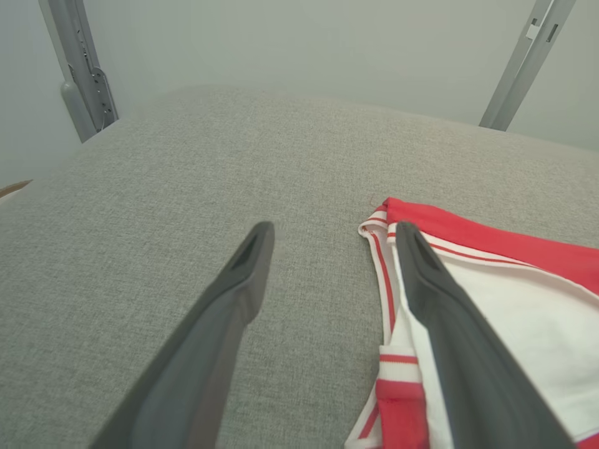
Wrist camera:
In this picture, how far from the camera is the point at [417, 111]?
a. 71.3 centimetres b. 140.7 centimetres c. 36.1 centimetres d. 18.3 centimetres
a. 71.3 centimetres
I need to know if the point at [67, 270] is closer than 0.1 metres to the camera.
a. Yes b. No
b. No
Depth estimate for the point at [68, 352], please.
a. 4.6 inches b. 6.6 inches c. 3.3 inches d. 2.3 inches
b. 6.6 inches
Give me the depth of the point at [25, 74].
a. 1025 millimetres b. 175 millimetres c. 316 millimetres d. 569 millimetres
d. 569 millimetres
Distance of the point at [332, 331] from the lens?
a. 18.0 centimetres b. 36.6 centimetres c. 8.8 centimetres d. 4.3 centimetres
a. 18.0 centimetres
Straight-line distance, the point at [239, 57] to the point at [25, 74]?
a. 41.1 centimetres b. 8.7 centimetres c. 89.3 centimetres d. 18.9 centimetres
a. 41.1 centimetres
